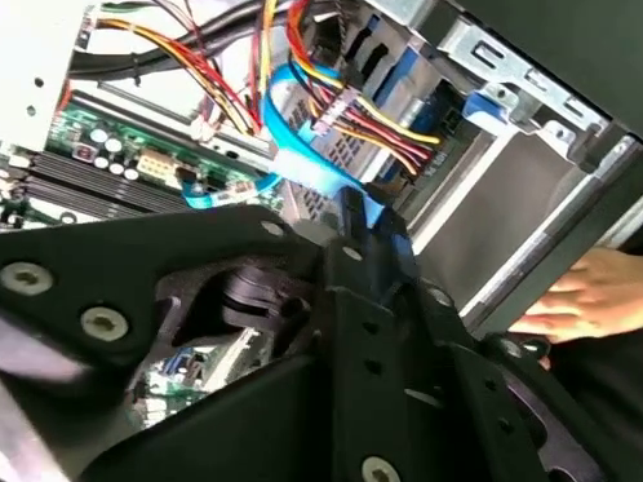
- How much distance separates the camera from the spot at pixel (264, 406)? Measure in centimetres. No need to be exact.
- Approximately 8 cm
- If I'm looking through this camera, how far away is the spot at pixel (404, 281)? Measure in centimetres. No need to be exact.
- Approximately 13 cm
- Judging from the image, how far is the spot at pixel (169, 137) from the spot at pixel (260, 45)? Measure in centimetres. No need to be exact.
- Approximately 11 cm
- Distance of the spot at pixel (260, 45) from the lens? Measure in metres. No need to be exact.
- Approximately 0.25 m
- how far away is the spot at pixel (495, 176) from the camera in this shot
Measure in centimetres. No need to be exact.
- Approximately 29 cm
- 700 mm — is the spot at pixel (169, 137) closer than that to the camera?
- Yep
